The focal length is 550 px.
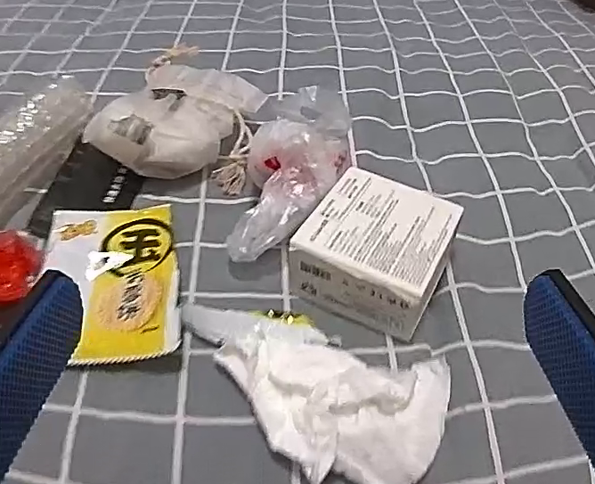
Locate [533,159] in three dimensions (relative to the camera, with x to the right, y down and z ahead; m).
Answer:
(0.174, -0.055, 0.375)

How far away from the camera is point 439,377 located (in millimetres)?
242

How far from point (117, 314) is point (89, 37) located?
13.10 inches

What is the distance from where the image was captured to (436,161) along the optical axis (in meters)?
0.371

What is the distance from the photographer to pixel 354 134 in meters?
0.385

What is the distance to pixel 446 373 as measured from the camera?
244mm

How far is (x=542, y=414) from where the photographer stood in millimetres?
247

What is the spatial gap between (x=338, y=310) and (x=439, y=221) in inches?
2.75

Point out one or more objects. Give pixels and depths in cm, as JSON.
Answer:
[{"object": "dark flat sleeve", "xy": [94, 193], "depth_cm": 33.4}]

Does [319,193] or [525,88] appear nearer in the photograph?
[319,193]

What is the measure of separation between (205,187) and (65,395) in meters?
0.163

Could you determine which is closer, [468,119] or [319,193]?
[319,193]

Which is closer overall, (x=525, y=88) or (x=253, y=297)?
(x=253, y=297)

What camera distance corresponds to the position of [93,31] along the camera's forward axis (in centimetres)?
49.0

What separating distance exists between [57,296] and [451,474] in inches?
7.72

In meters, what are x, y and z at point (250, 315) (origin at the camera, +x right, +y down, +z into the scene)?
(-0.022, 0.036, 0.264)

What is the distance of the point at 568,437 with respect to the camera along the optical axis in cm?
23.7

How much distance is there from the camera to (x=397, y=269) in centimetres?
25.6
